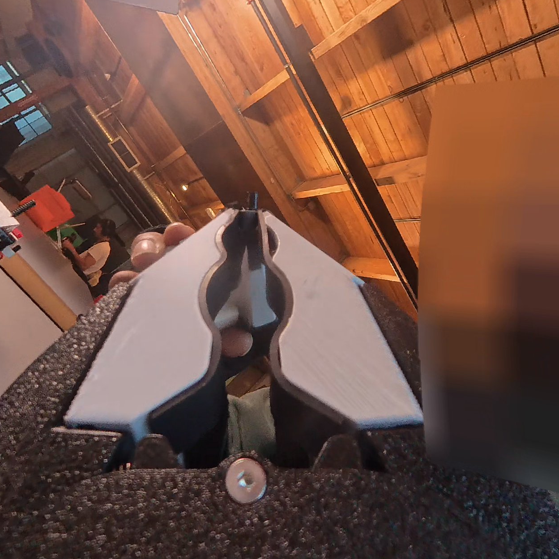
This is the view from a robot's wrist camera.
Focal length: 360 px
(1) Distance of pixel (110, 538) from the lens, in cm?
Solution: 4.8
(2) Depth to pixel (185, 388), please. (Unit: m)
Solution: 0.070
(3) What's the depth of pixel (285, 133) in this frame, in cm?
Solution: 420.4
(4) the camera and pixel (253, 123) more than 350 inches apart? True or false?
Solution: false
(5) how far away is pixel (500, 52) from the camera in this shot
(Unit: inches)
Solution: 88.5
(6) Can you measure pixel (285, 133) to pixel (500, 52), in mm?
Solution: 2382
